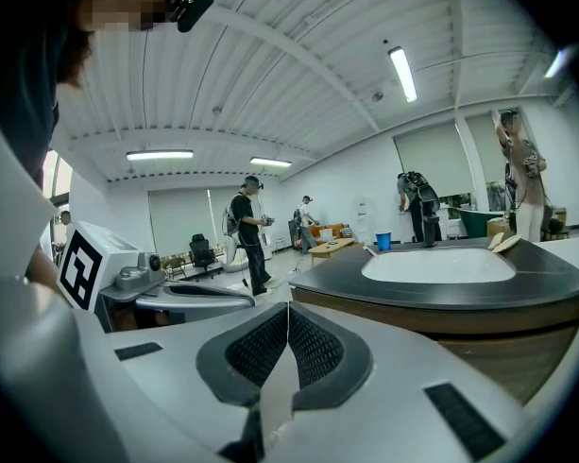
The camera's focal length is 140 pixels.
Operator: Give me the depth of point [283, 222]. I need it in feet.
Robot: 17.8 ft
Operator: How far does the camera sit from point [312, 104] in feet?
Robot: 6.5 ft
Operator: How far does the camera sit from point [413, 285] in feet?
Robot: 0.8 ft
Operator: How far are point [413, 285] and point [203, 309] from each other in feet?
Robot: 1.3 ft
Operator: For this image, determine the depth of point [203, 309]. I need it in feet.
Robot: 0.3 ft
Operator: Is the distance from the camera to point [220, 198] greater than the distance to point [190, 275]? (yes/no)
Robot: yes
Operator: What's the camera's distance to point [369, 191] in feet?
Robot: 10.8 ft
